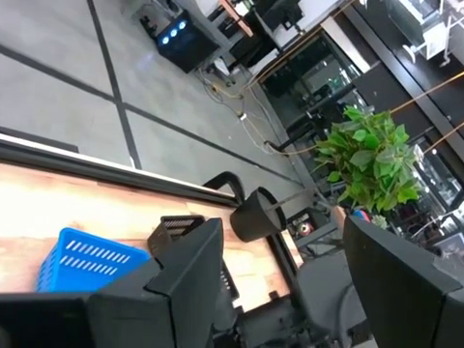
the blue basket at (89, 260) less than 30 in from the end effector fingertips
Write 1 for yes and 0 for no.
1
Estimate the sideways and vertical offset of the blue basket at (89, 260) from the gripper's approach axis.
left by 8.0 in / down by 6.3 in
